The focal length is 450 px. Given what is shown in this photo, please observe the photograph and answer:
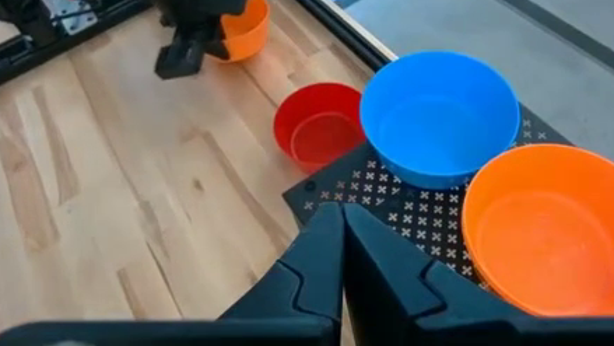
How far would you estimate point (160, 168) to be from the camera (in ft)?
1.93

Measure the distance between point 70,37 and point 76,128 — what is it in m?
0.18

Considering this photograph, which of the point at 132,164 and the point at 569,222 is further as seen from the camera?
the point at 132,164

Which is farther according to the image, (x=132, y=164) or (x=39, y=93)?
(x=39, y=93)

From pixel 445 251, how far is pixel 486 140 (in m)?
0.09

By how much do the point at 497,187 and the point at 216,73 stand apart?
45.6 cm

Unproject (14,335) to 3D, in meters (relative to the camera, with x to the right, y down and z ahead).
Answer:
(-0.023, 0.013, 0.036)

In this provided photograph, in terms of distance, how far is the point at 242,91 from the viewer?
0.64 meters

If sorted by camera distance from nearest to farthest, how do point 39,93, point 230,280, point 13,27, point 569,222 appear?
point 569,222
point 230,280
point 39,93
point 13,27

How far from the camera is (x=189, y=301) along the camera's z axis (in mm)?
495

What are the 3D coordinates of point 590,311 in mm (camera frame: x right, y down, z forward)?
(179, 87, 290)

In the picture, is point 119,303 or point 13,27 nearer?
point 119,303

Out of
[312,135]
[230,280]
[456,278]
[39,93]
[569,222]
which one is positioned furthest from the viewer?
[39,93]

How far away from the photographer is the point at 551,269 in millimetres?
310

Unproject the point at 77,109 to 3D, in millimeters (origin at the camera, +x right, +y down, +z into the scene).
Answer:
(-336, -93, 664)

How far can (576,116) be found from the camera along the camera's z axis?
153.8 centimetres

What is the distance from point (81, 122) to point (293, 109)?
316mm

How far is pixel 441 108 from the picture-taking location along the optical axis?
1.283 ft

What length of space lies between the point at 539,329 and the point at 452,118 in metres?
0.37

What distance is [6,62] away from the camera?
2.348 feet

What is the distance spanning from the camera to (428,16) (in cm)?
187.5

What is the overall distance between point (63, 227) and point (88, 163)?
3.64 inches

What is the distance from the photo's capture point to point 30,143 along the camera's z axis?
64.3 centimetres
